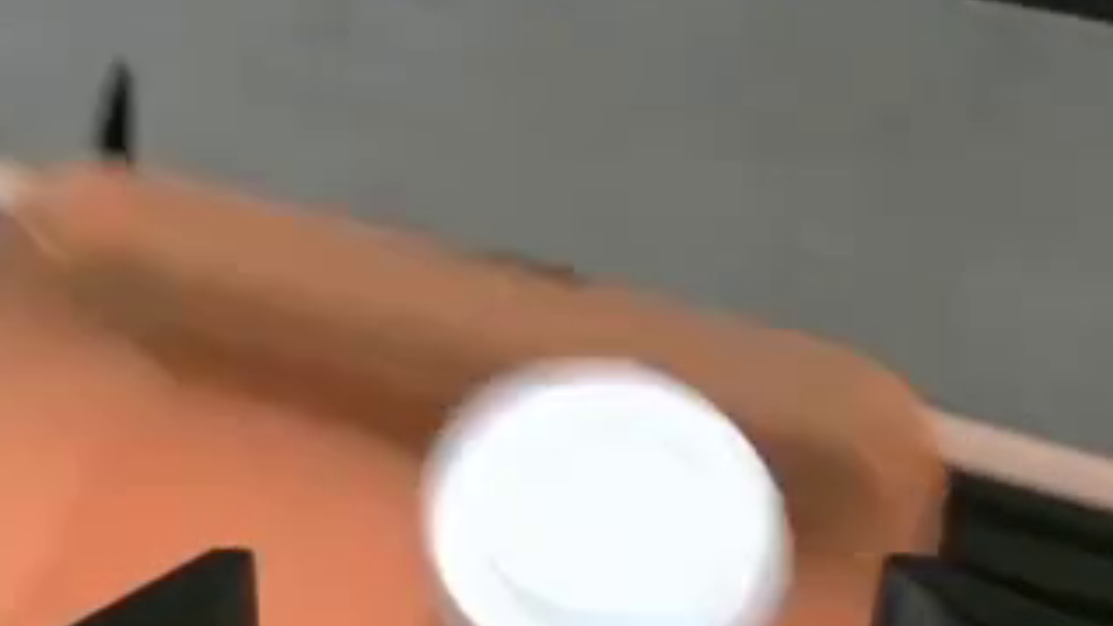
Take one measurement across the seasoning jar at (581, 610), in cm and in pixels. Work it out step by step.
Physical size: about 4.2 cm
Endpoints: (442, 610), (775, 610)
Size in pixels = 775 - 442 = 333 px
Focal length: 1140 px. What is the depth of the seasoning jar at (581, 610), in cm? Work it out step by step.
Depth = focal length * physical size / size in pixels = 1140 * 4.2 / 333 = 14.4 cm
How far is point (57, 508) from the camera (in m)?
0.27
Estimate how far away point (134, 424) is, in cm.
27.8
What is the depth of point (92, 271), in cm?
25.1
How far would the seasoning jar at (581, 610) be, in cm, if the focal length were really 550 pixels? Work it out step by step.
Depth = focal length * physical size / size in pixels = 550 * 4.2 / 333 = 6.9 cm
